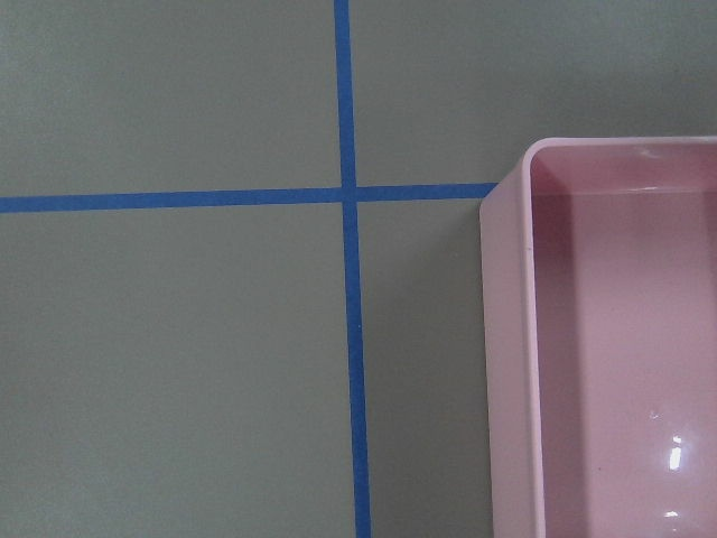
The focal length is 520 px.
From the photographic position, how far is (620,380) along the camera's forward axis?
359mm

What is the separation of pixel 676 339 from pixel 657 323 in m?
0.02

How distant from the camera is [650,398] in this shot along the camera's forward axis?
0.36 meters

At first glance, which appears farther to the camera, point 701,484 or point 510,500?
point 701,484

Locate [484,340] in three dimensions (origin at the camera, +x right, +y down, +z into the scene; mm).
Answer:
(86, 47, 357)

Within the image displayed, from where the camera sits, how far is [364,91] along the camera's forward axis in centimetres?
35.9

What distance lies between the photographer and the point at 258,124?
1.162 ft

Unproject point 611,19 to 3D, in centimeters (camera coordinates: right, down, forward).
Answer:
(18.0, -18.0, 37.1)

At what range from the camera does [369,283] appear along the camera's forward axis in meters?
0.35

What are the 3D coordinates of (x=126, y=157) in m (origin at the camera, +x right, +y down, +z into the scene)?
(-0.156, -0.077, 0.348)

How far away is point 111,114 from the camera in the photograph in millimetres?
349

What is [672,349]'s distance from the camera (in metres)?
0.36

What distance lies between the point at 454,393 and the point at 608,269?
0.14 m

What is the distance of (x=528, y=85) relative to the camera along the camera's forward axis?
1.199 feet

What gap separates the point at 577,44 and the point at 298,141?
20.9cm

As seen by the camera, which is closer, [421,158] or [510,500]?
[510,500]

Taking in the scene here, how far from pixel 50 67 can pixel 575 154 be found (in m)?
0.34

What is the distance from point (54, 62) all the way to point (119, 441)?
256mm

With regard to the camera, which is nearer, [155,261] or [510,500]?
[510,500]

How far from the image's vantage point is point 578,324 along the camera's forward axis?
1.178 ft

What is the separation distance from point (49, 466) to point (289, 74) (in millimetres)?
305
